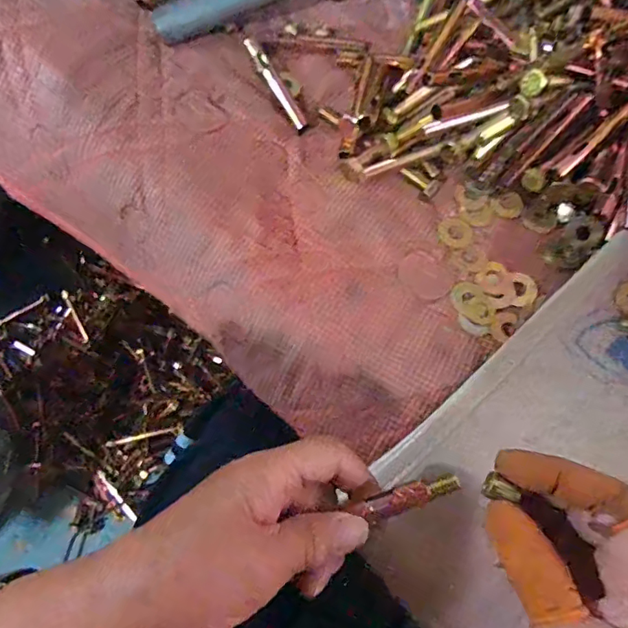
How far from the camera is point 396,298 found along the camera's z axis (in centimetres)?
31.1

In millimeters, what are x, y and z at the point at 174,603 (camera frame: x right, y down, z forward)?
(-52, 108, 182)

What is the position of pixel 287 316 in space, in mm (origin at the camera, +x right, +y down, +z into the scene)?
(-16, 1, 306)

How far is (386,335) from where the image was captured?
30.2 centimetres

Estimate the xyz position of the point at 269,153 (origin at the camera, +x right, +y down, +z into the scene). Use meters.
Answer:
(-0.031, -0.112, 0.342)

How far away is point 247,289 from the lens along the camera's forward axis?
31.1 cm

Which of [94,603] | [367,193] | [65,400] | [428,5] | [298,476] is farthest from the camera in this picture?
[65,400]

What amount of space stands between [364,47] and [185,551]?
0.367 m

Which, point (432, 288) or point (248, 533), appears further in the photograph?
point (432, 288)

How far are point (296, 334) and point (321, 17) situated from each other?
263 mm

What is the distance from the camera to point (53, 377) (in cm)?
70.4

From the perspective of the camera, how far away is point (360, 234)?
0.329 meters

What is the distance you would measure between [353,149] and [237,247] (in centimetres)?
11.0

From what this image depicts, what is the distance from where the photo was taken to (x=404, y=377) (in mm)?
293

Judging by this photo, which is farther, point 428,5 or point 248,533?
point 428,5

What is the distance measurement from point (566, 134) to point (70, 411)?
27.12 inches

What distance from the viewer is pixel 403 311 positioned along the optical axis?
1.011ft

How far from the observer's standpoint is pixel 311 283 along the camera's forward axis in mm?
310

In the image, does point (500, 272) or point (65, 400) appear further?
point (65, 400)

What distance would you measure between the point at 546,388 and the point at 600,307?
0.224 feet

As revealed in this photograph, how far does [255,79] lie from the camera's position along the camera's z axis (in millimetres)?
361

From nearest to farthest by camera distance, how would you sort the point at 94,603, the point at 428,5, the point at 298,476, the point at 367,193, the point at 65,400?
the point at 94,603
the point at 298,476
the point at 367,193
the point at 428,5
the point at 65,400

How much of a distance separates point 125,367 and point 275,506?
22.76 inches
